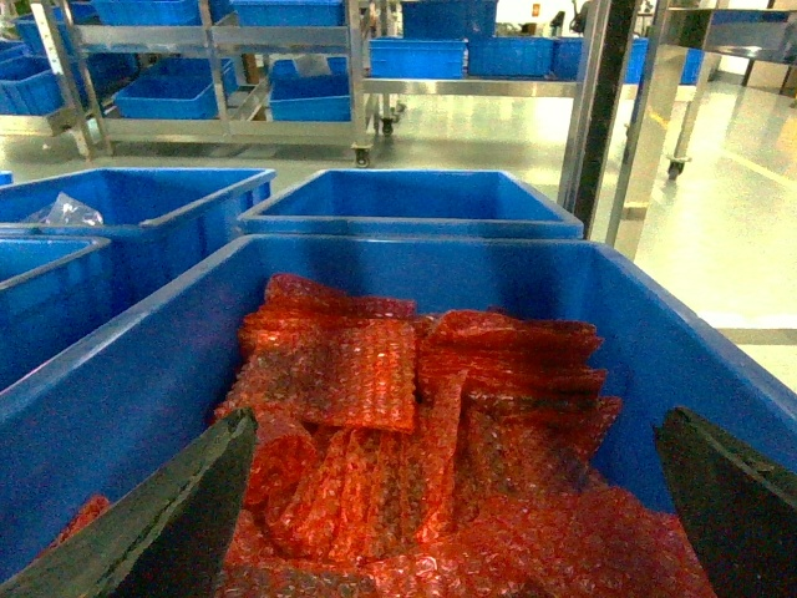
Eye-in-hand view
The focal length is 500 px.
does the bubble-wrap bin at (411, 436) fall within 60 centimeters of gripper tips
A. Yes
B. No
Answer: A
